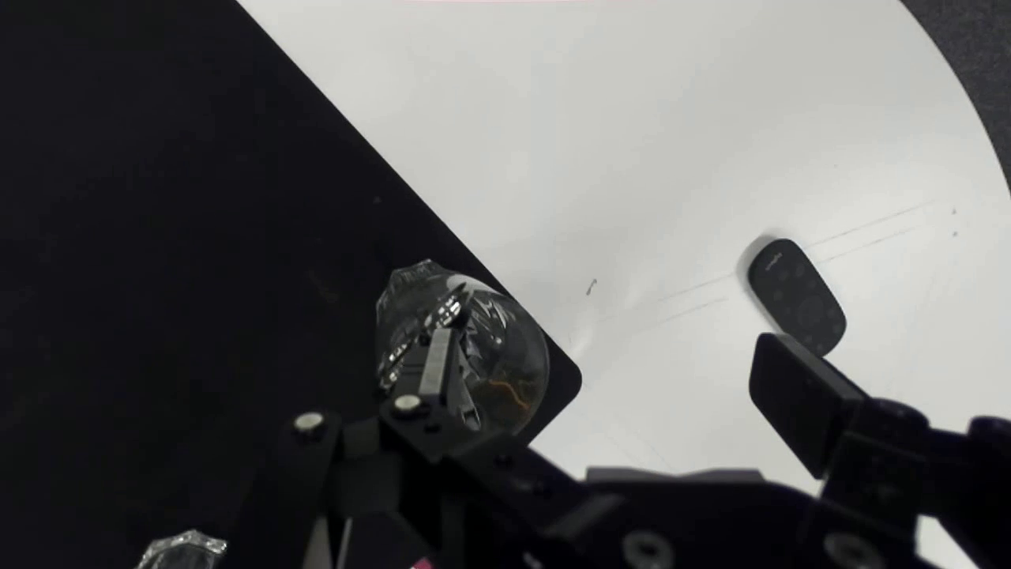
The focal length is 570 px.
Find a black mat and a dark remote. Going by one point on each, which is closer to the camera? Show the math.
Black mat: at (159, 198), depth ≈ 31.8 cm
Dark remote: at (797, 295), depth ≈ 47.0 cm
Depths: 31.8 < 47.0
Closer to the camera: black mat
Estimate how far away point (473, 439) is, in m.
0.099
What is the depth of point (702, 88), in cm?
40.5
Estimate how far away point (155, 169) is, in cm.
31.4
